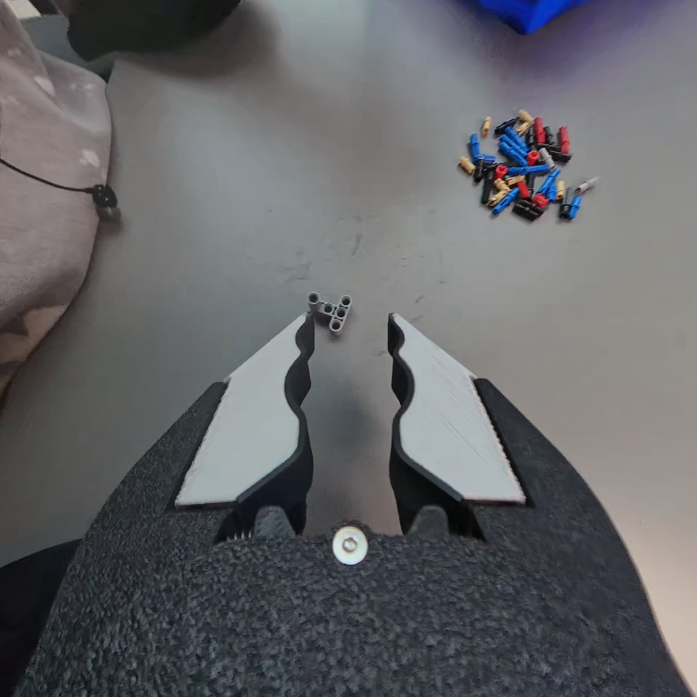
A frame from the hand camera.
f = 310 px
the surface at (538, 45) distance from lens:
24.8 cm
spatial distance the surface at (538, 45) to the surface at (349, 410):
33.1 cm
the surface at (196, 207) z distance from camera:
20.7 cm
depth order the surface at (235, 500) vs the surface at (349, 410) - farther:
the surface at (349, 410)
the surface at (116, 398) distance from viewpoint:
17.2 cm
